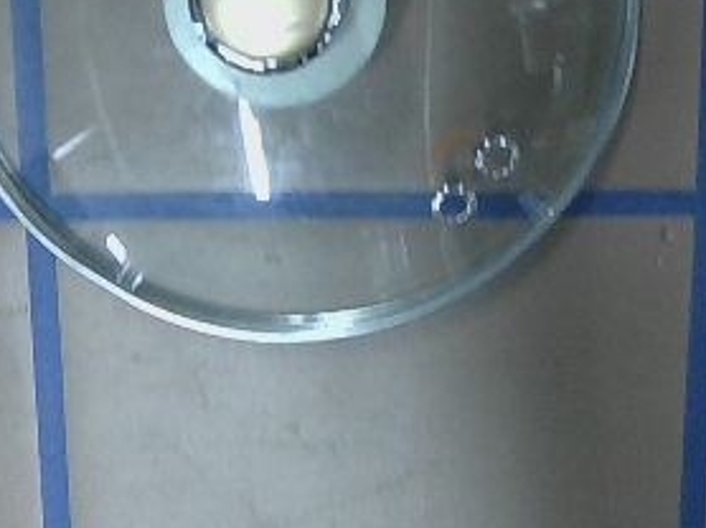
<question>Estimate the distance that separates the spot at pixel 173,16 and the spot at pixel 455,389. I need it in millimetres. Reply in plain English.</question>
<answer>The real-world distance between the spot at pixel 173,16 and the spot at pixel 455,389 is approximately 169 mm.</answer>
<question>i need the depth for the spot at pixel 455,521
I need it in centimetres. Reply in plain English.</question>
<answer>The range from the camera to the spot at pixel 455,521 is 44.8 cm.</answer>
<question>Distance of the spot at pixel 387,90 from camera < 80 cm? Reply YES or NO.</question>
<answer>YES</answer>
